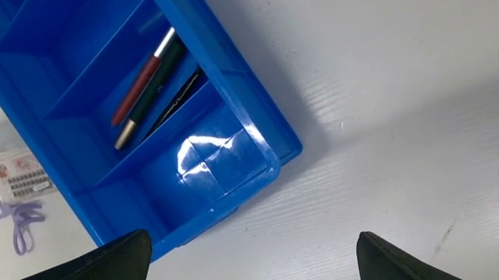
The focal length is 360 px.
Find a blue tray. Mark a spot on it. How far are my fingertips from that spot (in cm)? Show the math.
Where the fingertips would meet: pixel (252, 239), depth ≈ 14.9 cm
Blue tray: pixel (58, 43), depth ≈ 38.5 cm
Ahead = object depth - fingertip depth = 38.5 - 14.9 = 23.6 cm
Right of the fingertips ≈ -21.8 cm
Down from the fingertips ≈ -18.0 cm
Distance = √(ahead² + right² + down²) = √(23.6² + (-21.8)² + (-18.0)²) = 36.8 cm
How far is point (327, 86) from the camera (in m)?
0.308
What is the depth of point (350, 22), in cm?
28.9
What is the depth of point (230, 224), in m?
0.378
